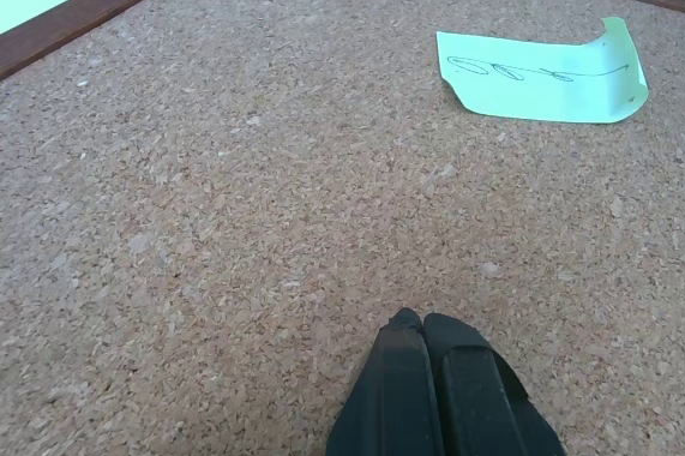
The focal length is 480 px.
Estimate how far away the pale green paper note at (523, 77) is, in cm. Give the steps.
Real span ≈ 6.5 cm
Edge pixels: (450, 84), (640, 67)
Apparent span = √((640 − 450)² + (84 − 67)²) = 191 px
Depth = focal length × real span ÷ apparent span = 480 × 6.5 ÷ 191 = 16.3 cm
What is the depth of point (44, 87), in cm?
14.5
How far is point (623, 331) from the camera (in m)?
0.110
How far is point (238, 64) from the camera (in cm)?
15.8
